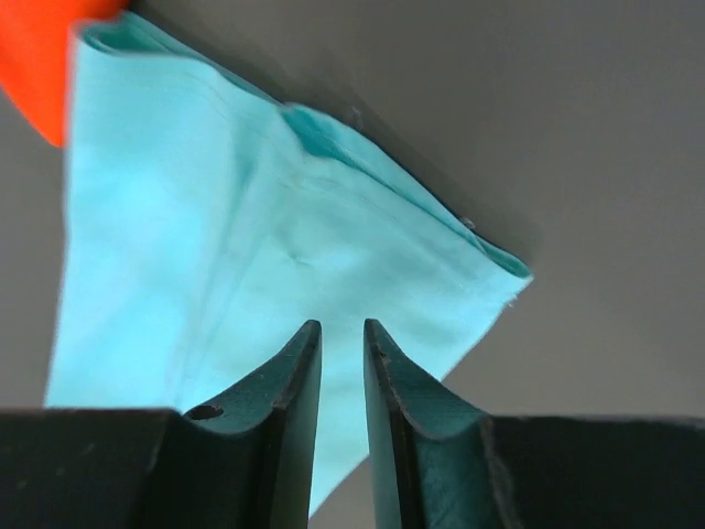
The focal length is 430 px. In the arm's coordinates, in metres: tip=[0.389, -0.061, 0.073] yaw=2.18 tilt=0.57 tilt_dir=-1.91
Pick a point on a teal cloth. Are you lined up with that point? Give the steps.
Teal cloth: pixel (234, 217)
Going straight down, the gripper lands at: (384, 269)
Gap right in the picture ≈ -0.070 m
Gap up in the picture ≈ 0.018 m
Picture right, in the arm's axes = (cos(yaw), sin(yaw)) = (cos(2.18), sin(2.18)) = (-0.572, 0.820)
Picture up, in the arm's axes = (-sin(yaw), cos(yaw)) = (-0.820, -0.572)
Move = gap right * picture right + gap up * picture up = -0.070 * (-0.572, 0.820) + 0.018 * (-0.820, -0.572) = (0.025, -0.068) m
New position = tip + move = (0.389, -0.061) + (0.025, -0.068) = (0.414, -0.129) m
Length of the move = sqrt(0.025^2 + (-0.068)^2) = 0.072 m
Lined up (within 0.02 m)? 0.072 >= 0.02, so no
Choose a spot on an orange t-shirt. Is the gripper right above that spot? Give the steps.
Orange t-shirt: pixel (35, 27)
Going straight down, the gripper lands at: (384, 269)
Gap right in the picture ≈ -0.133 m
Gap up in the picture ≈ 0.095 m
Picture right, in the arm's axes = (cos(yaw), sin(yaw)) = (cos(2.18), sin(2.18)) = (-0.572, 0.820)
Picture up, in the arm's axes = (-sin(yaw), cos(yaw)) = (-0.820, -0.572)
Move = gap right * picture right + gap up * picture up = -0.133 * (-0.572, 0.820) + 0.095 * (-0.820, -0.572) = (-0.002, -0.163) m
New position = tip + move = (0.389, -0.061) + (-0.002, -0.163) = (0.387, -0.224) m
Length of the move = sqrt((-0.002)^2 + (-0.163)^2) = 0.163 m
Lined up (within 0.02 m)? 0.163 >= 0.02, so no
